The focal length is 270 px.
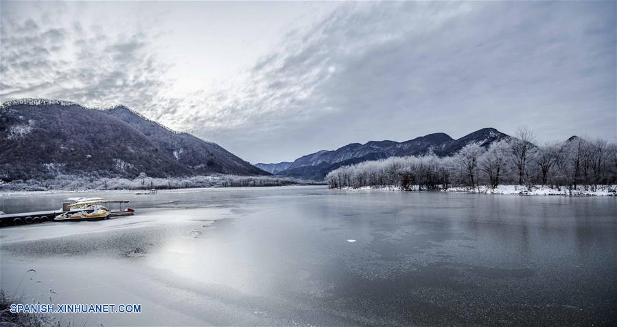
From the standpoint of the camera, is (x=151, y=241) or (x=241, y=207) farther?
(x=241, y=207)

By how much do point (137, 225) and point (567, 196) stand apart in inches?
2445

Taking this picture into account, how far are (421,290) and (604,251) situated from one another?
9.64 meters

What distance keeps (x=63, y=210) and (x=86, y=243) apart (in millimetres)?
23596

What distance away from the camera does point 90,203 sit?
35969 millimetres

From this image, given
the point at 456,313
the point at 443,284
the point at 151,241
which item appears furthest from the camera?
the point at 151,241

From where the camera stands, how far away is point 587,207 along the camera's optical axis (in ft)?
88.8

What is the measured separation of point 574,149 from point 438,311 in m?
82.3

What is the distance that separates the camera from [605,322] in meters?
5.54

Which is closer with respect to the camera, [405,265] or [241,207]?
[405,265]

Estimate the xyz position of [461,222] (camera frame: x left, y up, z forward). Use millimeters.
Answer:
(-10911, -4232, 19062)

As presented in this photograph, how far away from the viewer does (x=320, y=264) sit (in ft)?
33.1

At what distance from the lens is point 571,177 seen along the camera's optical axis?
52.8m

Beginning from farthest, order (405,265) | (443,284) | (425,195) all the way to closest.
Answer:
1. (425,195)
2. (405,265)
3. (443,284)

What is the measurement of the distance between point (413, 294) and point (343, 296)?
1880 mm

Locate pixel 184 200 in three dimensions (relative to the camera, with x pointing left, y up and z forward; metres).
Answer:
(24.90, -7.50, 53.59)

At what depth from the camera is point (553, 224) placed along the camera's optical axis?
17125 millimetres

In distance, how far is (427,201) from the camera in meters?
41.4

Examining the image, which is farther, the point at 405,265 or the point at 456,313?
the point at 405,265

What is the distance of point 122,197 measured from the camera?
78.2m

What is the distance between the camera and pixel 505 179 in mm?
73188

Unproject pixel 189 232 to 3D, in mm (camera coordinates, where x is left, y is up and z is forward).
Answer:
(7736, -4494, 17422)

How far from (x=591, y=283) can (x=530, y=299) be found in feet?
8.87
